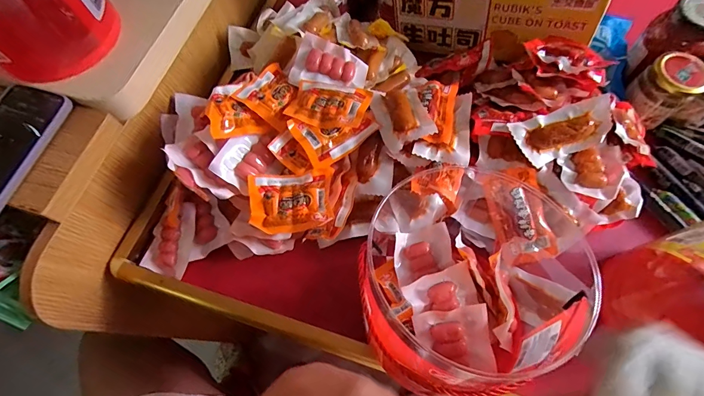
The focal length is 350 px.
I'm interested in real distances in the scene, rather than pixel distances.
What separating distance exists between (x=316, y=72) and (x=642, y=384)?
41.9cm

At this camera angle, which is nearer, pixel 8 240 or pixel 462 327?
pixel 462 327

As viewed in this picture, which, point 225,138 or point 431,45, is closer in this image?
point 225,138

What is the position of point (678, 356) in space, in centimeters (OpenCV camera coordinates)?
(12.2, 5.9, 13.2)

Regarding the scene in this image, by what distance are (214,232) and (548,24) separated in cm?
50.2

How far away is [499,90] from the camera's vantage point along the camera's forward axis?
1.492 ft

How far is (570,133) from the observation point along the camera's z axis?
1.290 ft

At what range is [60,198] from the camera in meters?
0.35

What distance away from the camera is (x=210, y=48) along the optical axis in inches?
20.46

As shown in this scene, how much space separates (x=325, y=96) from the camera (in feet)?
1.40

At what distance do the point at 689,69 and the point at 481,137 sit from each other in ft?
0.92

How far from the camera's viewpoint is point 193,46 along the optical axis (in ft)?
1.56

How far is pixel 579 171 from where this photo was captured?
40.4 cm

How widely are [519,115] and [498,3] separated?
165mm

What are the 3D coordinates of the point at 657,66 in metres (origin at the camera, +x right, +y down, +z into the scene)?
(0.395, -0.170, 0.458)

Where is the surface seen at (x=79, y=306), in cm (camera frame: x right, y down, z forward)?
(-31.1, 12.4, 40.4)

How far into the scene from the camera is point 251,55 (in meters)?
0.52

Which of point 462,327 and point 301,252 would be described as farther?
point 301,252

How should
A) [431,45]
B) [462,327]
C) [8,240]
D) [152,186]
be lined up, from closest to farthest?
[462,327], [8,240], [152,186], [431,45]

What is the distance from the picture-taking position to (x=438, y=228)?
1.304ft

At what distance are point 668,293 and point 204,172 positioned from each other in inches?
19.99

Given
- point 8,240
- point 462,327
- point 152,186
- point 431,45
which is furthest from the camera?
point 431,45

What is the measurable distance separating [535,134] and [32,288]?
0.55 metres
